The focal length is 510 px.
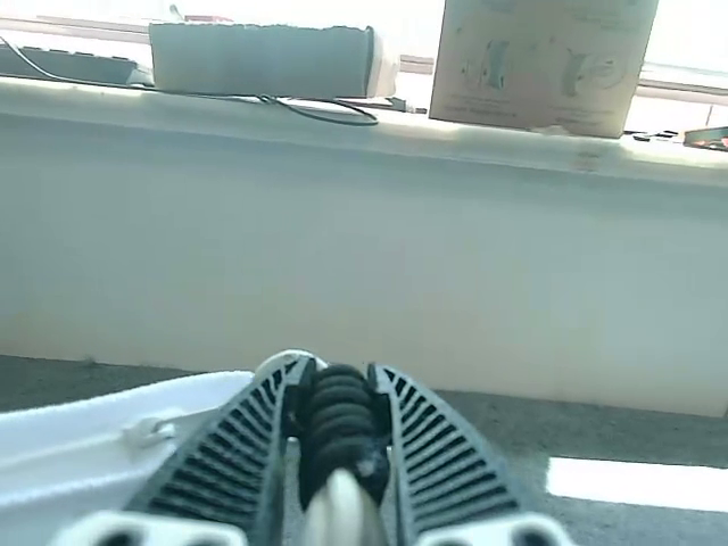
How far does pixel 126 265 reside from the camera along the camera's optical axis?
44.2 cm

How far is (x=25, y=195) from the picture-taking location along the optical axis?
0.422 m

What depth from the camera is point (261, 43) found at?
182 millimetres

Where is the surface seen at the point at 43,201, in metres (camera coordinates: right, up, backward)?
(-0.274, 0.059, -0.423)

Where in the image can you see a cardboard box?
(542, 58)

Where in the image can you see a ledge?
(341, 118)

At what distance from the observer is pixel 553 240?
390 mm

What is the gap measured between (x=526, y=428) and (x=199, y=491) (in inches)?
16.70

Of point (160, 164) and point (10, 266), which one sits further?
point (10, 266)

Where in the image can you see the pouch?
(104, 438)

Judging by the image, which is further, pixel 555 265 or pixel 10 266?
pixel 10 266

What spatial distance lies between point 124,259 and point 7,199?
0.345 ft

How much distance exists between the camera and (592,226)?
1.245 ft

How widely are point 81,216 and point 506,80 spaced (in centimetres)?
36.7

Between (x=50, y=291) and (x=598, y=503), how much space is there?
1.618 feet

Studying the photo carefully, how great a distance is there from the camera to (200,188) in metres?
0.401

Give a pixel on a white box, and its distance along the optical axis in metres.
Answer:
(267, 58), 0.187 metres

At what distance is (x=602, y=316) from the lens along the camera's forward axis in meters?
0.417

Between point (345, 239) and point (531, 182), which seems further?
point (345, 239)

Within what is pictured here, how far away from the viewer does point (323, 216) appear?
402 mm

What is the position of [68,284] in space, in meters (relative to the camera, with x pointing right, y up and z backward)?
(-0.274, -0.010, -0.458)
